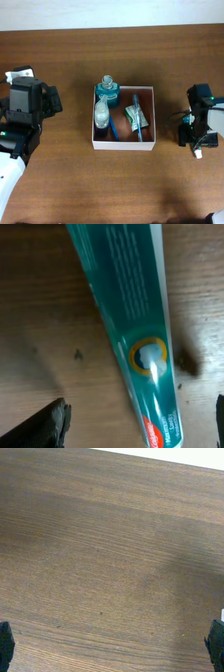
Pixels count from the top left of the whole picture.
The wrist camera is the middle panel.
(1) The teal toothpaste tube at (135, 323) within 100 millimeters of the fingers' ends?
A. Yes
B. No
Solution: A
